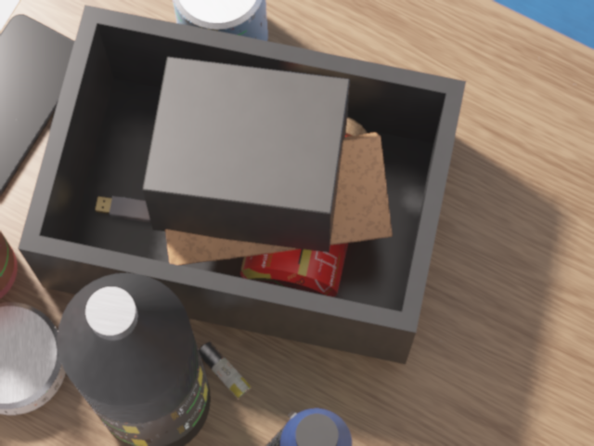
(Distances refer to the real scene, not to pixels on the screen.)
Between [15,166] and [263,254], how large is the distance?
0.772 feet

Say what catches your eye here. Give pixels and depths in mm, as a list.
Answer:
- USB stick (123, 208): 1297 mm
- bottle (135, 360): 1002 mm

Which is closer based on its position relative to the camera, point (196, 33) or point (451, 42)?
point (196, 33)

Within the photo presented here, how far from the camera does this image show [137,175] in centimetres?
131.5

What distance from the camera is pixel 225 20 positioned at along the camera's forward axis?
1.237 m

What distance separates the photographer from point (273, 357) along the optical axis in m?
1.275

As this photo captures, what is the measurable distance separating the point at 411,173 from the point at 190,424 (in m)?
0.285

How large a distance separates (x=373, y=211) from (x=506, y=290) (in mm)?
149

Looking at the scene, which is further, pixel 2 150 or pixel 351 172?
pixel 2 150

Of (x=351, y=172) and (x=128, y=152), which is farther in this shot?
(x=128, y=152)

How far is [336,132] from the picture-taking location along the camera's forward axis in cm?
115.3

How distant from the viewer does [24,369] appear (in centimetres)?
123.7

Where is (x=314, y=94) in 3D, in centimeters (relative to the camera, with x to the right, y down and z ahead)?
(1.3, -9.4, 116.4)

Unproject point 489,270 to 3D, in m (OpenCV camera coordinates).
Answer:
(0.157, 0.039, 1.295)

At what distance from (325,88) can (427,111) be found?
121mm

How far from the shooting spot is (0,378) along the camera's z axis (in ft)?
4.053

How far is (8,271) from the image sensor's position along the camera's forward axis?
4.156 feet

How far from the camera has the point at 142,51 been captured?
1264 millimetres
